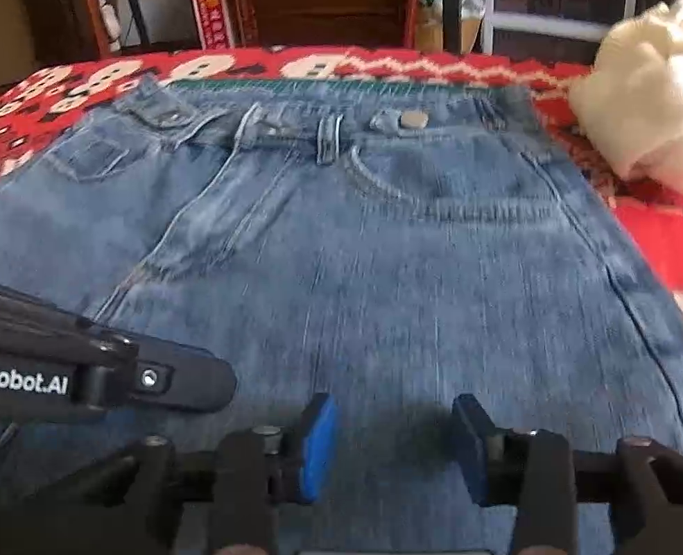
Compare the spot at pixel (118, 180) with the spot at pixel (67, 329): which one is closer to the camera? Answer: the spot at pixel (67, 329)
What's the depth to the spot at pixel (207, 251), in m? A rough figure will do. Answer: 0.24 meters
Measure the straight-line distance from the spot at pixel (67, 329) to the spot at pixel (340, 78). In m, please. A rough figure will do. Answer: 0.36 meters
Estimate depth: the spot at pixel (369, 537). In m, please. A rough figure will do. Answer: 0.14 meters
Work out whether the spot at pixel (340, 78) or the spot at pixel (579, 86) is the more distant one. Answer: the spot at pixel (340, 78)
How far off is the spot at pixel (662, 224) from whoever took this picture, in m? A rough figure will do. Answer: 0.23 meters
